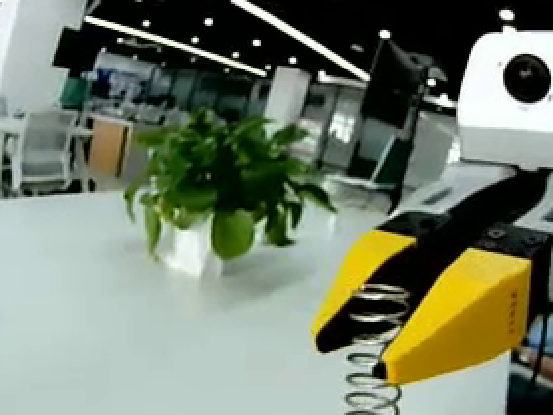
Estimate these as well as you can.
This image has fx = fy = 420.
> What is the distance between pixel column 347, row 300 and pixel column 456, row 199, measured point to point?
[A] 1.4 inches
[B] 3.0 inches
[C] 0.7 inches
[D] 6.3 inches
[B]
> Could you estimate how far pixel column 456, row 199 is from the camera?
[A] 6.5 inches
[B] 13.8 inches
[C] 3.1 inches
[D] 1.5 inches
[A]
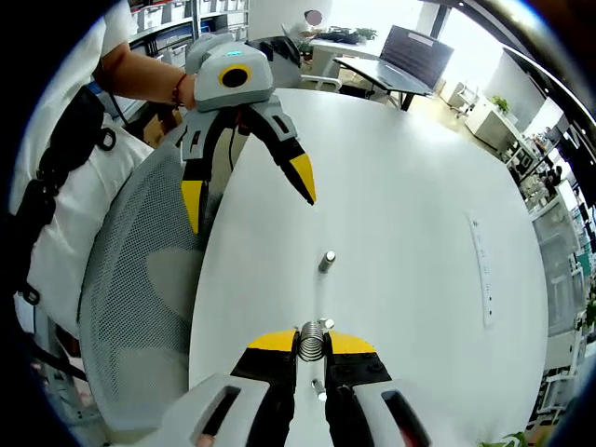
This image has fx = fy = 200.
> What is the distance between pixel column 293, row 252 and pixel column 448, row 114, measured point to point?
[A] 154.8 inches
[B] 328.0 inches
[A]
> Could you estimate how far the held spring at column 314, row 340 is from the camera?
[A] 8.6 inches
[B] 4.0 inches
[B]
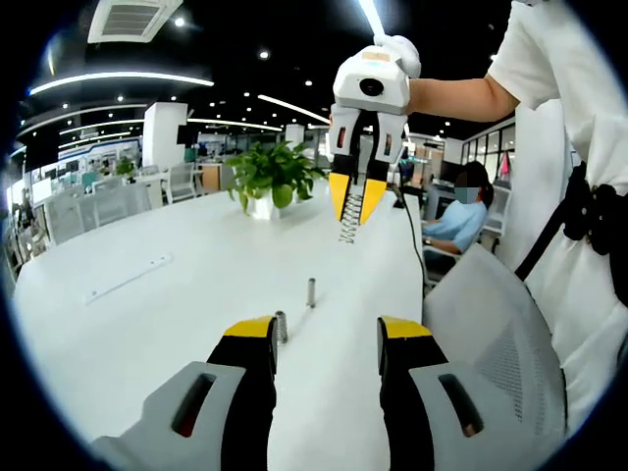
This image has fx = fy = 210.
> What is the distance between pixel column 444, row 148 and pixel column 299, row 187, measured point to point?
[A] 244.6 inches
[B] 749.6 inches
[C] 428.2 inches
[A]
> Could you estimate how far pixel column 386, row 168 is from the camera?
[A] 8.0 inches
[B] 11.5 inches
[A]
